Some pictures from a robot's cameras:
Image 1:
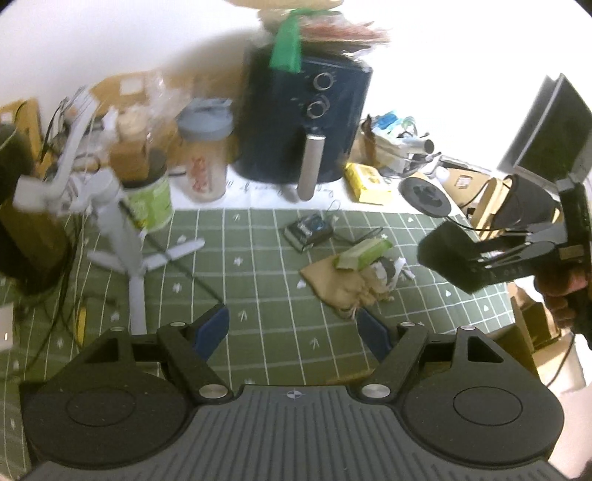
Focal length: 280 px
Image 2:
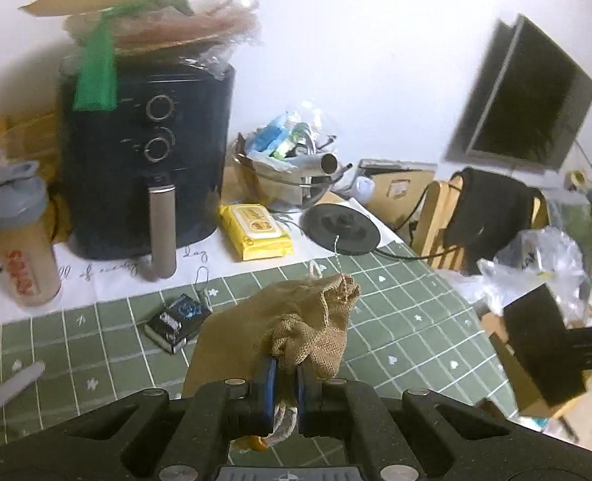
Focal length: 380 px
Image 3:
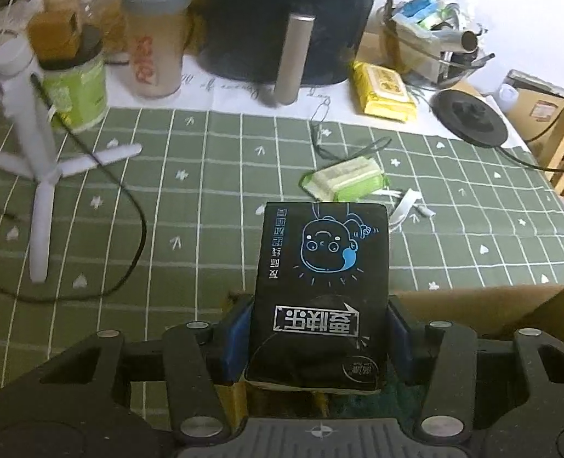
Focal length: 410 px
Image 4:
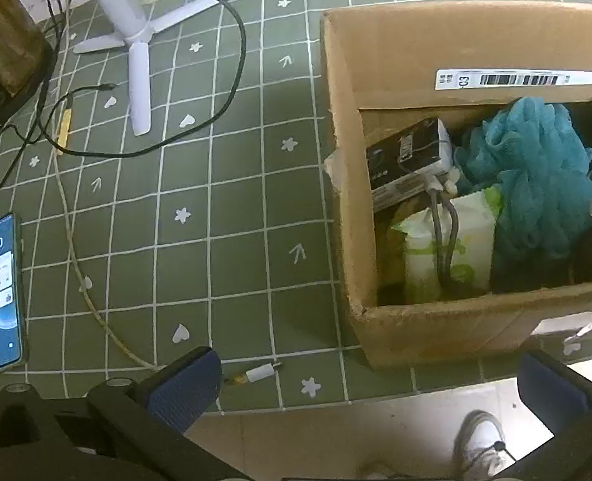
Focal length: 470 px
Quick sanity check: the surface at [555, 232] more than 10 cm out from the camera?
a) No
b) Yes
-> b) Yes
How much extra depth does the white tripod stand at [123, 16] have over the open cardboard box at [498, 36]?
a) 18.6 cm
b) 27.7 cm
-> a) 18.6 cm
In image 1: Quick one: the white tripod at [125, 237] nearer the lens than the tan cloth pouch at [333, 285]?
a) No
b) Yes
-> b) Yes
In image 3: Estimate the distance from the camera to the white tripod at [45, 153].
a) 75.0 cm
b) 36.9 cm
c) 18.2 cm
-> b) 36.9 cm
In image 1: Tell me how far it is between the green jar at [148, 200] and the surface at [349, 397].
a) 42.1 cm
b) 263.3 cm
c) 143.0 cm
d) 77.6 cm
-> a) 42.1 cm
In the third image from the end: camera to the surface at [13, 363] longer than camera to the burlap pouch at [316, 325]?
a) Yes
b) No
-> a) Yes
